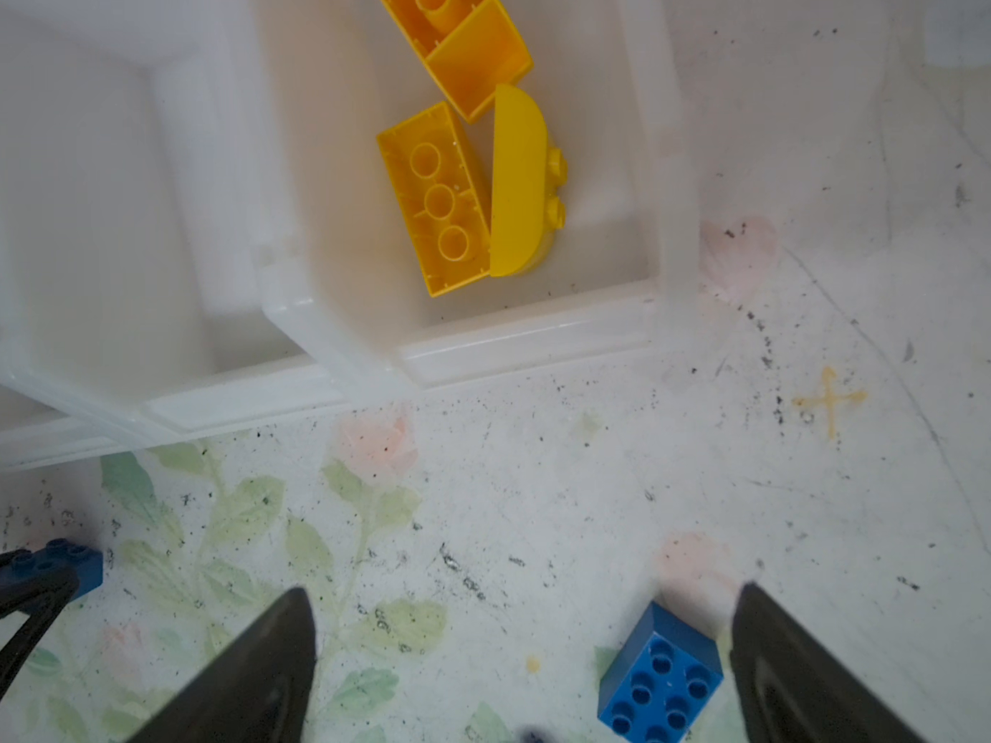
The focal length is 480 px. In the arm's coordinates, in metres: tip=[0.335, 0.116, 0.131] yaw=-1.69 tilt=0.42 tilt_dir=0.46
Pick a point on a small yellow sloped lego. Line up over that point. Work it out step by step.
Small yellow sloped lego: pixel (528, 162)
Going straight down, the gripper lands at: (591, 423)
Offset right in the image ≈ -0.020 m
Offset up in the image ≈ 0.097 m
Image right, in the arm's axes = (cos(yaw), sin(yaw)) = (cos(-1.69), sin(-1.69)) = (-0.119, -0.993)
Image up, in the arm's axes = (-sin(yaw), cos(yaw)) = (0.993, -0.119)
Move = offset right * image right + offset up * image up = -0.020 * (-0.119, -0.993) + 0.097 * (0.993, -0.119) = (0.099, 0.008) m
Goal = tip + move = (0.335, 0.116) + (0.099, 0.008) = (0.434, 0.124) m
Distance to move = sqrt(0.099^2 + 0.008^2) = 0.099 m
Lined up before the move (within 0.02 m)? 0.099 >= 0.02, so no
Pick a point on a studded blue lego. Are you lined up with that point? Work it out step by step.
Studded blue lego: pixel (64, 553)
Going straight down, the gripper lands at: (591, 423)
Offset right in the image ≈ -0.302 m
Offset up in the image ≈ -0.093 m
Image right, in the arm's axes = (cos(yaw), sin(yaw)) = (cos(-1.69), sin(-1.69)) = (-0.119, -0.993)
Image up, in the arm's axes = (-sin(yaw), cos(yaw)) = (0.993, -0.119)
Move = offset right * image right + offset up * image up = -0.302 * (-0.119, -0.993) + (-0.093) * (0.993, -0.119) = (-0.056, 0.311) m
Goal = tip + move = (0.335, 0.116) + (-0.056, 0.311) = (0.279, 0.427) m
Distance to move = sqrt((-0.056)^2 + 0.311^2) = 0.316 m
Lined up (within 0.02 m)? 0.316 >= 0.02, so no
